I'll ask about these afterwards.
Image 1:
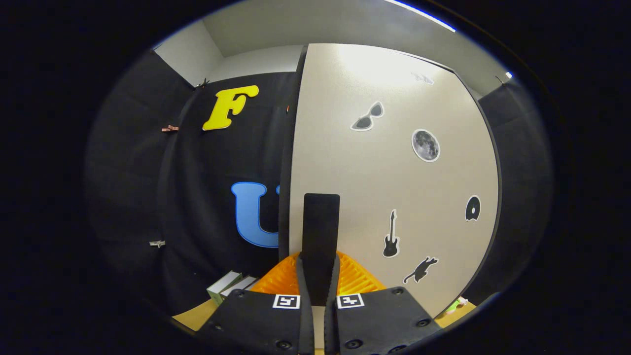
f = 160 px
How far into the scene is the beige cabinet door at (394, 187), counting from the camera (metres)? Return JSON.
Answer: {"estimate_m": 0.168}
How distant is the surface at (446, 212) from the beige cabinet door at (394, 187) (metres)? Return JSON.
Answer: {"estimate_m": 0.093}
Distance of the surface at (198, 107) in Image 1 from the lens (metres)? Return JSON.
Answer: {"estimate_m": 0.661}
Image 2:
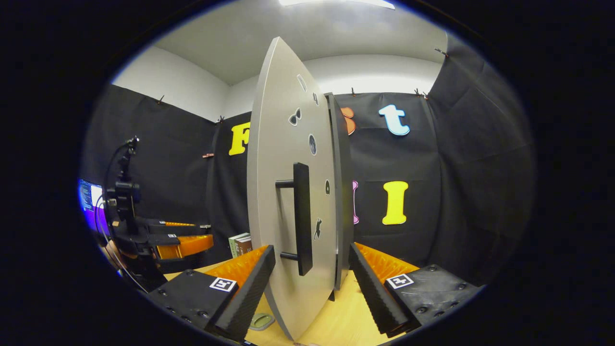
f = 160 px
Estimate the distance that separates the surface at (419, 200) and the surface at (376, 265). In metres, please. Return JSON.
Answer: {"estimate_m": 0.983}
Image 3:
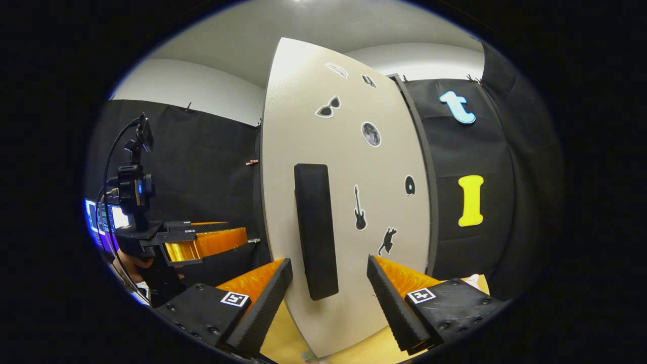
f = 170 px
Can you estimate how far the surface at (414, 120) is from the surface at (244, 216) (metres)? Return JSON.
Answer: {"estimate_m": 1.295}
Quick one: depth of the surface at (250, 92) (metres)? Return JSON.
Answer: {"estimate_m": 1.809}
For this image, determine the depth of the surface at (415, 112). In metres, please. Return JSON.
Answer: {"estimate_m": 0.336}
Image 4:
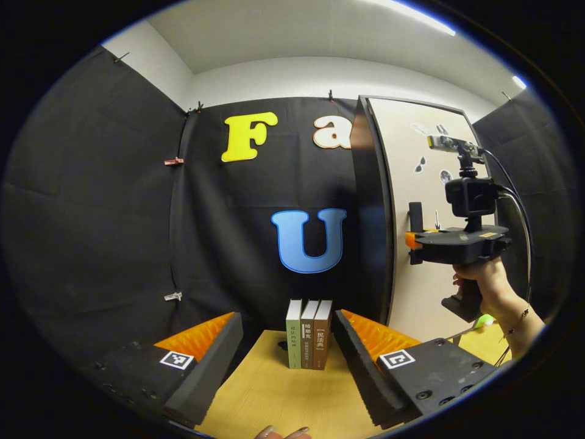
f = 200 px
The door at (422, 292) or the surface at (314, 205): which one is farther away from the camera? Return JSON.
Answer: {"estimate": "surface at (314, 205)"}
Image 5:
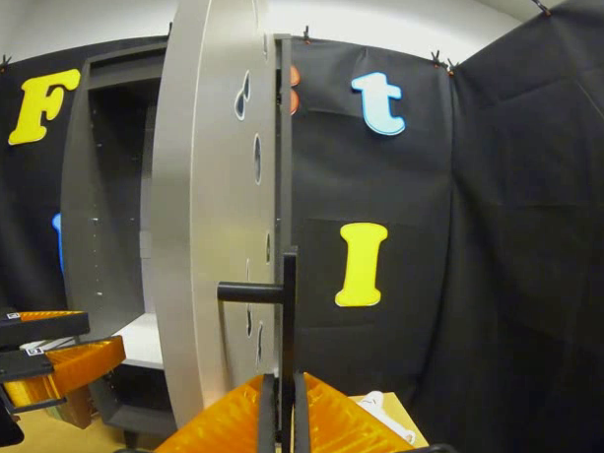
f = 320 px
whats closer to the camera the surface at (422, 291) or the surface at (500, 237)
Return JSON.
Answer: {"estimate": "surface at (500, 237)"}
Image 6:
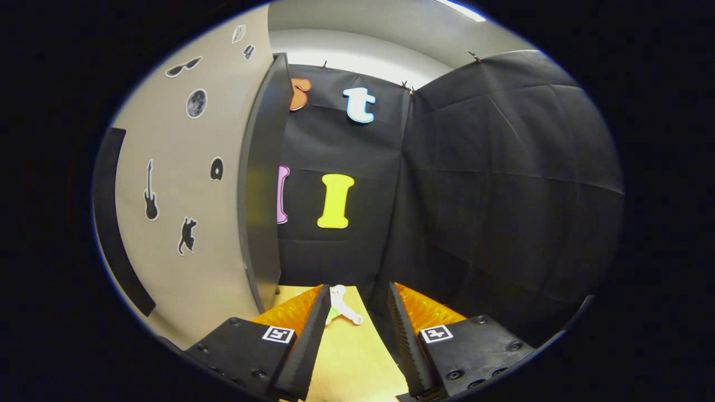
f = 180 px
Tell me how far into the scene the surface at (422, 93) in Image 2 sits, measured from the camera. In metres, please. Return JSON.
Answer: {"estimate_m": 0.825}
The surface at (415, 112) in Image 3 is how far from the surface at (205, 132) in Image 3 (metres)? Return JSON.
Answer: {"estimate_m": 1.527}
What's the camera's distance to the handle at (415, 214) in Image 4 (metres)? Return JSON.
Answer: {"estimate_m": 0.363}
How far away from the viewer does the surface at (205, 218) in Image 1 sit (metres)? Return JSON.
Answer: {"estimate_m": 0.603}
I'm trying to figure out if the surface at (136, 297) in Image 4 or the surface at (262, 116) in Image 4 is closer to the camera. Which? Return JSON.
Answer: {"estimate": "surface at (136, 297) in Image 4"}
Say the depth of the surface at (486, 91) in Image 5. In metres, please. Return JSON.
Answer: {"estimate_m": 0.872}
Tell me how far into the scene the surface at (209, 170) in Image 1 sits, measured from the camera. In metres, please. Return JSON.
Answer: {"estimate_m": 0.626}
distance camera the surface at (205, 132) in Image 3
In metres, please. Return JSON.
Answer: {"estimate_m": 1.077}
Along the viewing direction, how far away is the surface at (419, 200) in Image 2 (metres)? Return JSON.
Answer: {"estimate_m": 0.804}
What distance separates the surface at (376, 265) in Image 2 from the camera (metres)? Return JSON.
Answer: {"estimate_m": 0.091}
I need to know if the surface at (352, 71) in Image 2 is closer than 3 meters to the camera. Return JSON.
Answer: {"estimate": true}
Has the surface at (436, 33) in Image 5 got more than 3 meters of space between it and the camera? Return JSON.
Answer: {"estimate": false}
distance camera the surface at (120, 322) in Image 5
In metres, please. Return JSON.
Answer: {"estimate_m": 0.542}
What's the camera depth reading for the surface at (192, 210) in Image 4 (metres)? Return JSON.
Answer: {"estimate_m": 0.816}
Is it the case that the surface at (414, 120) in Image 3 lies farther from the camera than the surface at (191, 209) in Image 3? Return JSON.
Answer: {"estimate": false}
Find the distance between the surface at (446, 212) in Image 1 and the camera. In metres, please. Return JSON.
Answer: {"estimate_m": 0.155}
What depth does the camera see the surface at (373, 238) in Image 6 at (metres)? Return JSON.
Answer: {"estimate_m": 1.048}
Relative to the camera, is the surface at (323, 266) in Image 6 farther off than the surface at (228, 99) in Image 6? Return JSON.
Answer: {"estimate": true}
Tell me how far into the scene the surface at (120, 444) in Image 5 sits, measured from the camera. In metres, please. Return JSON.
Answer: {"estimate_m": 0.470}
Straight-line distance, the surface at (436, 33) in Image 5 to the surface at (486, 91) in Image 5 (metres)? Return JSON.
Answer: {"estimate_m": 0.595}
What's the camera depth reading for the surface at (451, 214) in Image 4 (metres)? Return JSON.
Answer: {"estimate_m": 0.374}
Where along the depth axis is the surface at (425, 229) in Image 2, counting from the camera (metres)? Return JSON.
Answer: {"estimate_m": 0.764}
